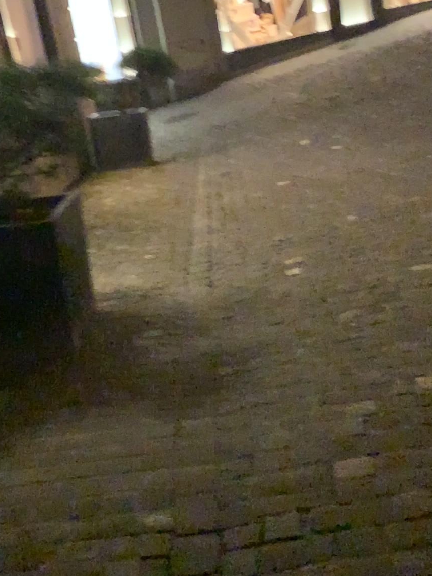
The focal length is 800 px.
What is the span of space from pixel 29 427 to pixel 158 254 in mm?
2099

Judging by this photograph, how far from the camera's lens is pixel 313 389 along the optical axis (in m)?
2.77

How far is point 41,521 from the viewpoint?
7.53 ft

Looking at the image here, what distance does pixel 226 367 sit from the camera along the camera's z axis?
3.12 m

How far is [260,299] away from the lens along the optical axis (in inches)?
149

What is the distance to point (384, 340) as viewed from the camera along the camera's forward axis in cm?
300

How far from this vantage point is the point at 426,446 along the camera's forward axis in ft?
7.49

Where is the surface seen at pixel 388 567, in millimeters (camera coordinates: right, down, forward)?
(382, 617, 1866)

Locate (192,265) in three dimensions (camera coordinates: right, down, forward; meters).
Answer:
(-0.13, -0.13, 4.50)

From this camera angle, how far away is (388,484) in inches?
85.0

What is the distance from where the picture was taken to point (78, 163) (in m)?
3.40

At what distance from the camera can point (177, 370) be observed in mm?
3171

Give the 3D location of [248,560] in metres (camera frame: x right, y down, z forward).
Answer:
(0.08, 0.65, 2.00)

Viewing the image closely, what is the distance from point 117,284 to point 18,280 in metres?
1.03
